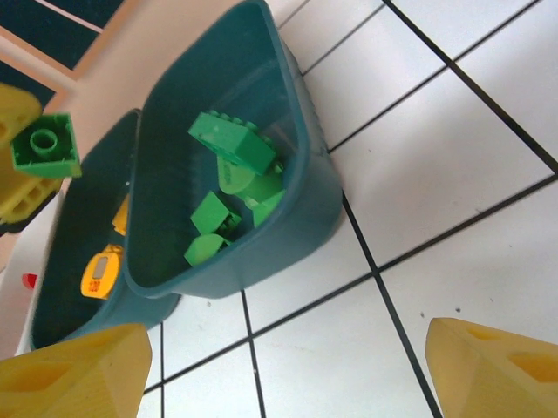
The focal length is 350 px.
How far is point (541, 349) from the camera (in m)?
0.070
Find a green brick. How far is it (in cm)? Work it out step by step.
Pixel: (44, 148)
Opposite edges: (41, 116), (48, 177)
Size in the image = sqrt((48 - 41)^2 + (177 - 116)^2) = 61 px
Actual size ≈ 3.7 cm
Distance = focal length * actual size / size in the image = 350 * 3.7 / 61 = 21.2 cm
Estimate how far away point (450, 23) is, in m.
0.230
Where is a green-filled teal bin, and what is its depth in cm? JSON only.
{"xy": [239, 71], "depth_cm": 34.7}
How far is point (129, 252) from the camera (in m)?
0.249
